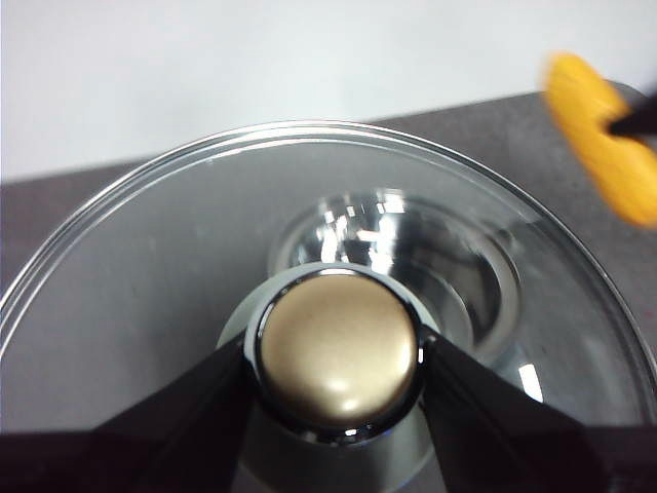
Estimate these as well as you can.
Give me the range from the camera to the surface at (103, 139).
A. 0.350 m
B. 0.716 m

B. 0.716 m

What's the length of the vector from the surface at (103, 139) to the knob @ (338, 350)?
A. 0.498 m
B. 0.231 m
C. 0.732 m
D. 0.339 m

C. 0.732 m

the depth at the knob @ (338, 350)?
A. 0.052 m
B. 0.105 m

B. 0.105 m

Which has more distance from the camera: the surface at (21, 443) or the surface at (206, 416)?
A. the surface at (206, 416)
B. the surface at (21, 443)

A. the surface at (206, 416)

